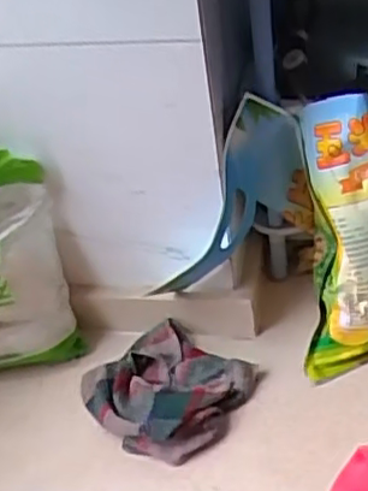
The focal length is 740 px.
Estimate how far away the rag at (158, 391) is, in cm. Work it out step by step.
Edge pixels: (123, 449), (251, 363)
Physical size ≈ 14.1 cm
Apparent size = √((251 − 123)² + (449 − 363)²) = 154 px
Distance = focal length × physical size ÷ apparent size = 740 × 14.1 ÷ 154 = 67.8 cm
